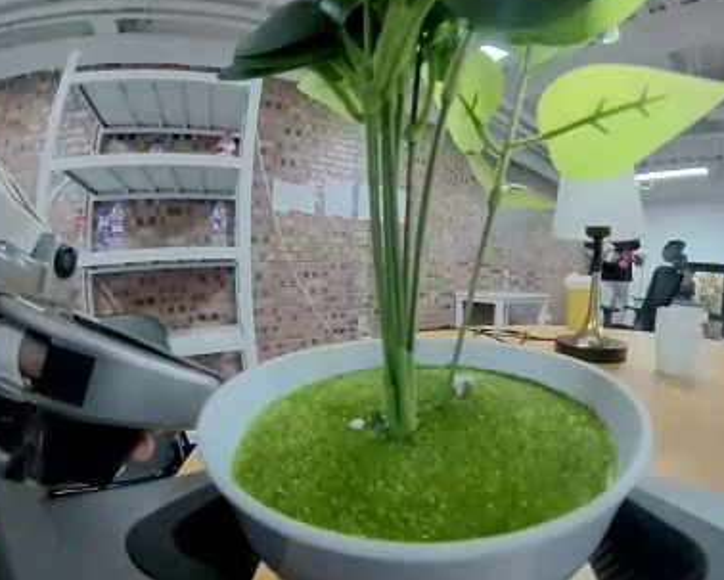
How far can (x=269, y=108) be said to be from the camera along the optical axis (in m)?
1.951

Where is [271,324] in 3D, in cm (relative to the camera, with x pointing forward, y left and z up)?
(202.4, 63.0, -22.8)

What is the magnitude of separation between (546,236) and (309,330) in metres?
3.214

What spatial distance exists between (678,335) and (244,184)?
5.071 ft

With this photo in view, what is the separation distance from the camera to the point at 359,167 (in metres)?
2.243

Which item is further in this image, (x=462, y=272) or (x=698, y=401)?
(x=462, y=272)

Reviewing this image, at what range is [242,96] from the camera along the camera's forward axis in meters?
1.413

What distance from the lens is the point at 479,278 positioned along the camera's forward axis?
2.812 metres

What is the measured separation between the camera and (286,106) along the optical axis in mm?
1996

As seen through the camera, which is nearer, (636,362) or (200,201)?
(636,362)

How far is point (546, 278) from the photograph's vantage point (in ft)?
11.018

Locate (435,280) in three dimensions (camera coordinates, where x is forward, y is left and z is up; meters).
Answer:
(2.578, -0.658, 0.095)

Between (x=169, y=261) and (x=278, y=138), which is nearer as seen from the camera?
(x=169, y=261)

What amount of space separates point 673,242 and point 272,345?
2.842 m

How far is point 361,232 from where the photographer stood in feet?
7.450

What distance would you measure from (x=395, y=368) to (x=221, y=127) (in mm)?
2173

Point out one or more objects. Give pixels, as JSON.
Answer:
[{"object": "white bowl-shaped pot", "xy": [426, 500]}]

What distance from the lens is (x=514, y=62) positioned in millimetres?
2105
